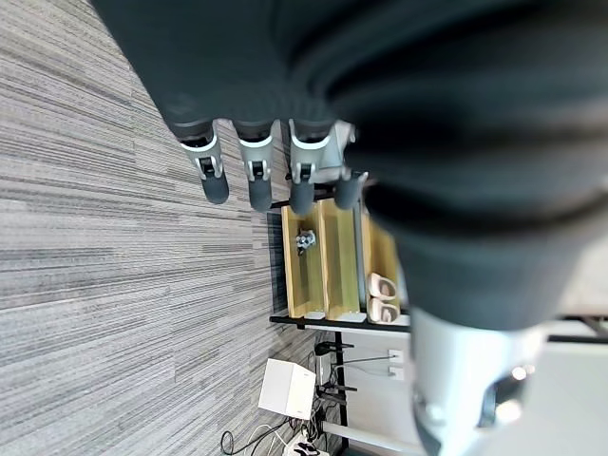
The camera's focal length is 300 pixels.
What distance separates the point at (348, 310) from the camera?
Options: 142.2 cm | 241.8 cm

142.2 cm

Estimate the distance between the camera and the point at (368, 293).
Options: 117.3 cm | 215.1 cm

117.3 cm

Give me the depth of the point at (10, 367).
Options: 77.8 cm | 53.7 cm | 112.7 cm | 163.2 cm

53.7 cm

How far away does the point at (239, 327) sit from the point where this was shot?
Options: 224.5 cm | 115.2 cm | 59.1 cm

115.2 cm

Give me the depth of the point at (237, 52).
Options: 6.0 cm | 11.1 cm

6.0 cm

From this vantage point, how far off is the point at (291, 271)?
Options: 31.5 cm | 83.4 cm | 51.2 cm | 135.8 cm

135.8 cm

Compute the depth of the point at (111, 263) in camera coordinates.
Options: 72.0 cm | 105.0 cm | 153.2 cm

72.0 cm

Give me the direct distance from the point at (111, 263) to the point at (291, 271).
Options: 363.5 cm | 75.6 cm | 165.7 cm | 797.1 cm

75.6 cm

